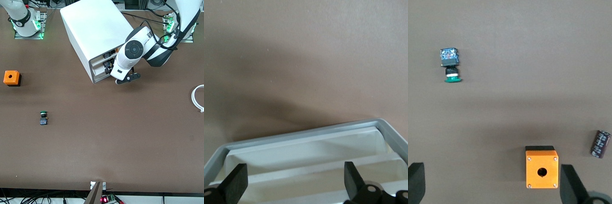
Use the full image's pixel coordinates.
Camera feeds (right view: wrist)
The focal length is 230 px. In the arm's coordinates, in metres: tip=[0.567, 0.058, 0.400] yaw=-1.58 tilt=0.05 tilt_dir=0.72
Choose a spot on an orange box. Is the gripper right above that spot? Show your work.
Orange box: at (541, 167)
Where the gripper would land: (509, 97)
Error right in the image: about 0.072 m
Error up in the image: about -0.158 m
Image right, in the arm's axes = (cos(yaw), sin(yaw)) = (cos(-1.58), sin(-1.58)) = (-0.009, -1.000)
Image up, in the arm's axes = (-sin(yaw), cos(yaw)) = (1.000, -0.009)
Move = error right * image right + error up * image up = 0.072 * (-0.009, -1.000) + (-0.158) * (1.000, -0.009) = (-0.159, -0.071) m
New position = tip + move = (0.567, 0.058) + (-0.159, -0.071) = (0.408, -0.013) m
Distance to move = sqrt((-0.159)^2 + (-0.071)^2) = 0.174 m
Lined up (within 0.02 m)? 0.174 >= 0.02, so no
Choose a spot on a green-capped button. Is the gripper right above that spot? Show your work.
Green-capped button: at (450, 66)
Where the gripper would land: (509, 97)
Error right in the image: about -0.135 m
Error up in the image: about 0.078 m
Image right, in the arm's axes = (cos(yaw), sin(yaw)) = (cos(-1.58), sin(-1.58)) = (-0.009, -1.000)
Image up, in the arm's axes = (-sin(yaw), cos(yaw)) = (1.000, -0.009)
Move = error right * image right + error up * image up = -0.135 * (-0.009, -1.000) + 0.078 * (1.000, -0.009) = (0.079, 0.134) m
New position = tip + move = (0.567, 0.058) + (0.079, 0.134) = (0.646, 0.192) m
Distance to move = sqrt(0.079^2 + 0.134^2) = 0.156 m
Lined up (within 0.02 m)? 0.156 >= 0.02, so no
